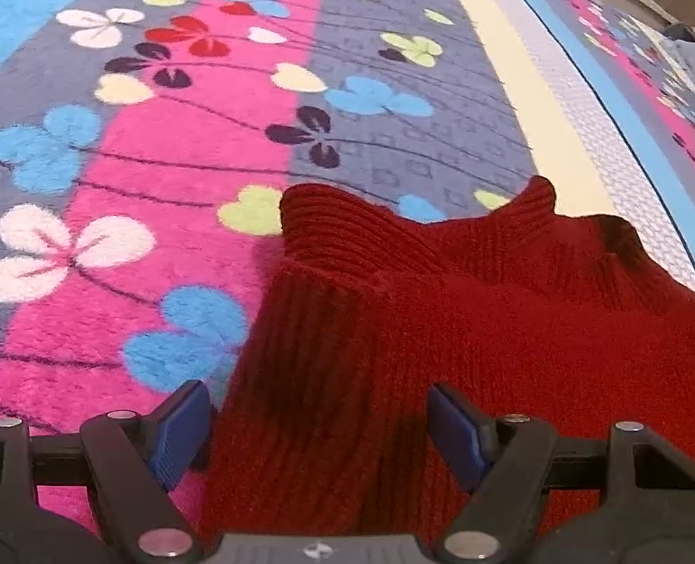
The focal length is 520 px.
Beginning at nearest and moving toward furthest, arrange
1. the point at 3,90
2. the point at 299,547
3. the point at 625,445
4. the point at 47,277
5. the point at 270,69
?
the point at 299,547 < the point at 625,445 < the point at 47,277 < the point at 3,90 < the point at 270,69

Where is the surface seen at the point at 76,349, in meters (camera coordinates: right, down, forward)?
(-0.109, 0.028, 0.189)

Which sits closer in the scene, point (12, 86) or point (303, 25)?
point (12, 86)

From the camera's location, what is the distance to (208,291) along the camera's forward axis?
23.2cm

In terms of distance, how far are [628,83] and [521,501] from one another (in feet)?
3.155

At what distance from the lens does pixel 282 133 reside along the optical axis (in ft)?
1.064

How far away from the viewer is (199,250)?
24.4 cm

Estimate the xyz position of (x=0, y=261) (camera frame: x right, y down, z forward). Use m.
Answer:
(-0.155, -0.008, 0.196)

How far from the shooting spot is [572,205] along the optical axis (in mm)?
412

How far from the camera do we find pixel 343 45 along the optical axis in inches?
17.08

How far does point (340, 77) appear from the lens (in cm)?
39.8

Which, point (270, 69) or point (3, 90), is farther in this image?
point (270, 69)

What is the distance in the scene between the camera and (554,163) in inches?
17.53

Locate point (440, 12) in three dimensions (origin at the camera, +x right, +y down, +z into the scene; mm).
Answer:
(121, -340, 592)

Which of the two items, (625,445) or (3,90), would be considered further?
(3,90)

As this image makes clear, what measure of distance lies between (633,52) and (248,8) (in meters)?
1.029

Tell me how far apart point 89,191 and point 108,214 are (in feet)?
0.064

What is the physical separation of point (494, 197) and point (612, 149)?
0.275m

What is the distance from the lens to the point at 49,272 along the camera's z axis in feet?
0.668

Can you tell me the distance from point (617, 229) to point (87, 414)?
1.137 feet

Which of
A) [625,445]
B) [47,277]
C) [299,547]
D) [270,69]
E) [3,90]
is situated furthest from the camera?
[270,69]

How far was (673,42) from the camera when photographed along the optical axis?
1310 millimetres

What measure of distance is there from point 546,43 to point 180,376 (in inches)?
29.47
